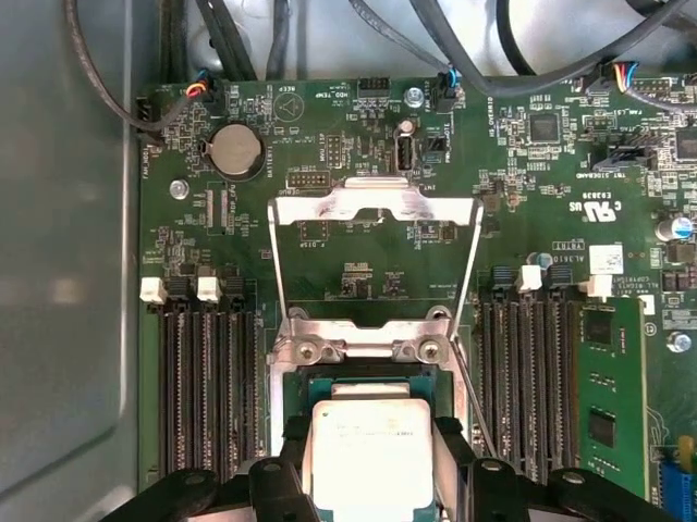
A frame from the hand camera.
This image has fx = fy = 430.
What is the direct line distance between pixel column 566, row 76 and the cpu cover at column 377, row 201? Roughly 10 cm.
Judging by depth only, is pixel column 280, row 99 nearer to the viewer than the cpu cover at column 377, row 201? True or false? False.
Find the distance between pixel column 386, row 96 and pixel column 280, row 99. Roughly 4 cm.
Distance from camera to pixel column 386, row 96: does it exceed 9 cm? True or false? True.
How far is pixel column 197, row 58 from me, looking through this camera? Roughly 19 cm.
